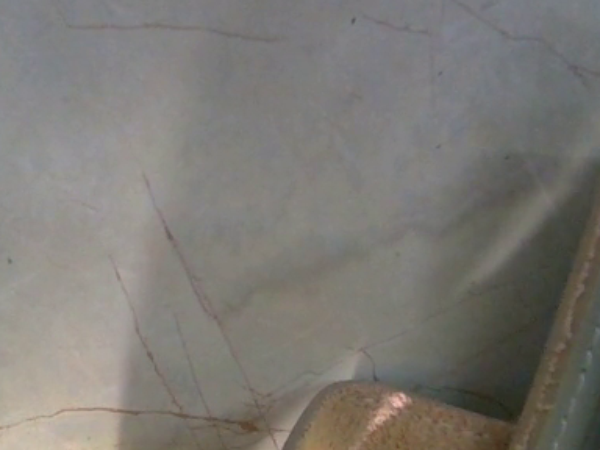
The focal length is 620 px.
In this image, the depth of the spot at (302, 405) is roughly 9 cm.
In this image, the depth of the spot at (583, 127) is roughly 8 cm.
In this image, the depth of the spot at (227, 71) is roughly 7 cm.
In this image, the depth of the spot at (419, 399) is roughly 9 cm.
